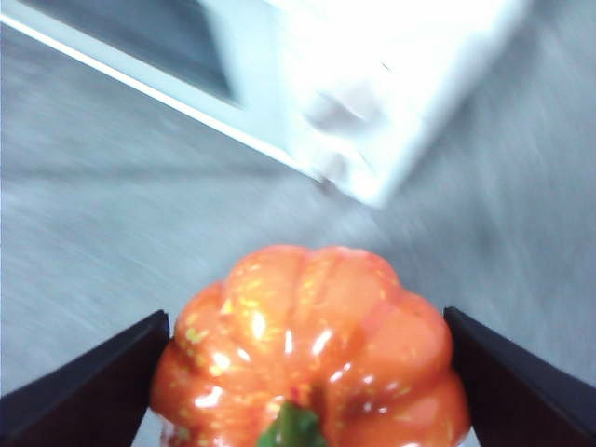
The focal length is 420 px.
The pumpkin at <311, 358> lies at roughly 8 cm from the camera.
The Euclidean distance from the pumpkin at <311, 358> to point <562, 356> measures 25 cm.
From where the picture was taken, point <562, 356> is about 27 cm away.
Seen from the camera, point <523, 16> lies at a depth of 33 cm.
